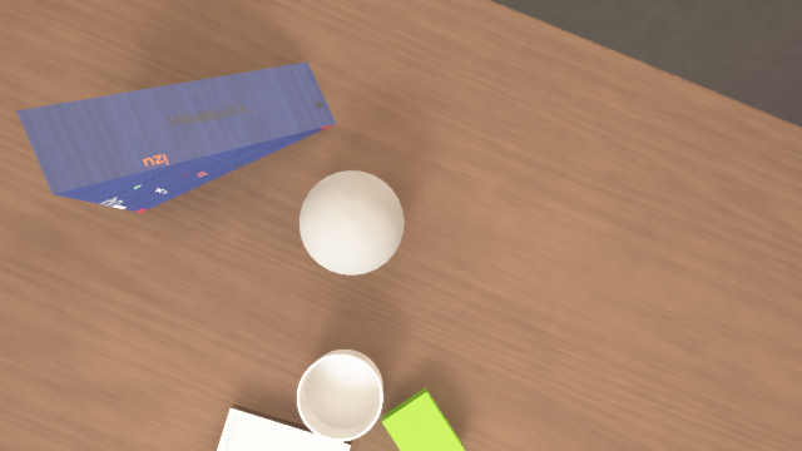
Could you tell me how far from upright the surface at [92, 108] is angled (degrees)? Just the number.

50

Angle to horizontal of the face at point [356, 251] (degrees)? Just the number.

36

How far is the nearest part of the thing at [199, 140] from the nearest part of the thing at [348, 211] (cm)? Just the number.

3.8

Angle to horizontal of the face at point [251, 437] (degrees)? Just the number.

0

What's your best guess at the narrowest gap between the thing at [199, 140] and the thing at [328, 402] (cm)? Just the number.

14.0

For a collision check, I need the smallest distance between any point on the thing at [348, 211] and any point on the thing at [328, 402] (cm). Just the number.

5.0

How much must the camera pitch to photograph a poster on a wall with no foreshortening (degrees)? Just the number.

87

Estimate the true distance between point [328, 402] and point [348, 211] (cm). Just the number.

13.7

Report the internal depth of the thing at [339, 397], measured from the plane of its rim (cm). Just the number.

2.6

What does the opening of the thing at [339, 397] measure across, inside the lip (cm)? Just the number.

5.1

